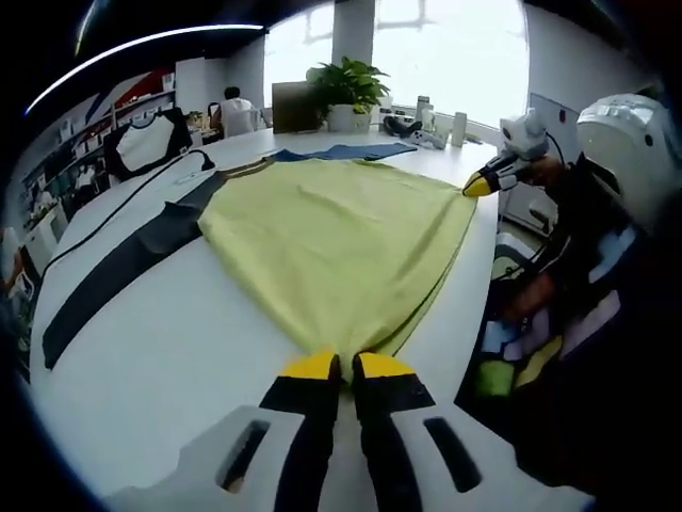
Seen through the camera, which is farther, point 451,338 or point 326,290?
point 326,290

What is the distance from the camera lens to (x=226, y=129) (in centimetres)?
210.9

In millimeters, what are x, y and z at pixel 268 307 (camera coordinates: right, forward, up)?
(-57, 148, -38)

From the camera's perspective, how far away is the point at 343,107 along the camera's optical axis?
0.81m

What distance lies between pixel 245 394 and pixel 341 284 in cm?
10.4

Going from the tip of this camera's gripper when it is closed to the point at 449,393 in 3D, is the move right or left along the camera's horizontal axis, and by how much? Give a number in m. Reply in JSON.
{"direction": "right", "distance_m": 0.061}

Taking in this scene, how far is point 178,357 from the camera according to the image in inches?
4.20

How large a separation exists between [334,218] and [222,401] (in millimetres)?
207

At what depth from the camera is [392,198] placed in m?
0.30

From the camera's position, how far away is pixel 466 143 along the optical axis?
106.2 centimetres

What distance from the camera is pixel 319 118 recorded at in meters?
0.93

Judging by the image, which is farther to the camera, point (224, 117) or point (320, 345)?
point (224, 117)

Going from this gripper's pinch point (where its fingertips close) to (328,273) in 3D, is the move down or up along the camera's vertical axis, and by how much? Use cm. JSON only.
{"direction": "up", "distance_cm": 3.4}

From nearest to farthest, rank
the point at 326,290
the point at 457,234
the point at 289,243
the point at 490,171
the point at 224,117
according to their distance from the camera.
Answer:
the point at 326,290 → the point at 289,243 → the point at 457,234 → the point at 490,171 → the point at 224,117

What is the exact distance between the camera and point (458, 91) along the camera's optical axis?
1640 mm

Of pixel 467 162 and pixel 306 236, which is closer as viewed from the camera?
pixel 306 236

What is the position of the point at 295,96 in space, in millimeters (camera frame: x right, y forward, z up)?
(-239, 814, 709)

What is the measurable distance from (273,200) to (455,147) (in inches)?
35.10

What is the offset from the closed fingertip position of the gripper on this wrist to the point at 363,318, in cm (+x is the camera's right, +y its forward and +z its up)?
(1.3, 1.7, 0.8)

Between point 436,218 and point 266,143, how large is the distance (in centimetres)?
66.5

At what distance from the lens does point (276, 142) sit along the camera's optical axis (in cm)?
68.2

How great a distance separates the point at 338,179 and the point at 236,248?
8.45 inches

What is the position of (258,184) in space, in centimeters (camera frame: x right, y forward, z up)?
(-14.7, 33.3, 11.3)

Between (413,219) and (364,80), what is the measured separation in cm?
81.4

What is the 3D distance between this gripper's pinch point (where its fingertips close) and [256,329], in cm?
6.0

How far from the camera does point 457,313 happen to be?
0.15 metres

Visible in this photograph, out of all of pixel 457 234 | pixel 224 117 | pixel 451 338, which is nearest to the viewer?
pixel 451 338
